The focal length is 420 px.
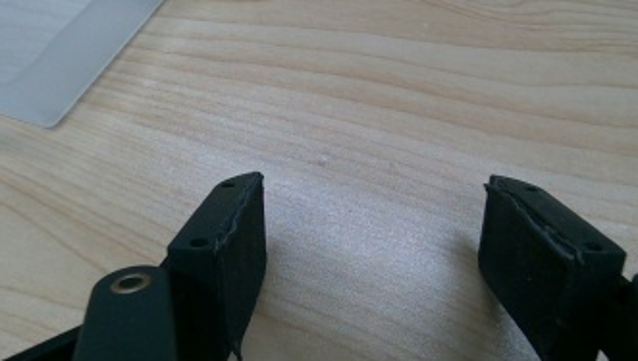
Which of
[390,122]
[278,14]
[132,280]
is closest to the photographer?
[132,280]

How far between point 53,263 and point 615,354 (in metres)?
0.123

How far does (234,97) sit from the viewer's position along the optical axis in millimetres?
135

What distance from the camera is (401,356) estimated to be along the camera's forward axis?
9.3cm

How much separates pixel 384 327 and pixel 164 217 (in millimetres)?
64

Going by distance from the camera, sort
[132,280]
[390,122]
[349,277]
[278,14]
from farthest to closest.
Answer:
[278,14], [390,122], [349,277], [132,280]

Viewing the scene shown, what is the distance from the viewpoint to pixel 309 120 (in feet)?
0.424

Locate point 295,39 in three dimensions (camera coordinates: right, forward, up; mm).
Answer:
(-8, 148, 49)

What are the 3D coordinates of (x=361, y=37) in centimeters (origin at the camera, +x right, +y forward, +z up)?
(1.5, 14.8, 5.0)

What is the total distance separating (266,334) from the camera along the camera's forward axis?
0.318ft

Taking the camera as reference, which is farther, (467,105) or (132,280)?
(467,105)

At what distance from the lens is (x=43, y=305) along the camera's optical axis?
0.337ft

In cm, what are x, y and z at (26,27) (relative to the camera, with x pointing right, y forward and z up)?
(-10.4, 15.5, 5.4)

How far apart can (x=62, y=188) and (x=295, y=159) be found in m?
0.065

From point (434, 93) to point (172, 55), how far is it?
0.292 feet

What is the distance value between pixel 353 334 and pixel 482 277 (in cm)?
3.5

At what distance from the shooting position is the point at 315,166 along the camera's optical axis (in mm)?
121

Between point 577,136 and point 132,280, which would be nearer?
point 132,280

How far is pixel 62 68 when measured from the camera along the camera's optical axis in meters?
0.128

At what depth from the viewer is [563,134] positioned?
0.406 ft

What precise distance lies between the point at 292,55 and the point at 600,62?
105 mm

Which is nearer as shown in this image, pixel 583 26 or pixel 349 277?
pixel 349 277

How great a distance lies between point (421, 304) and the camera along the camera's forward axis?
0.326 feet
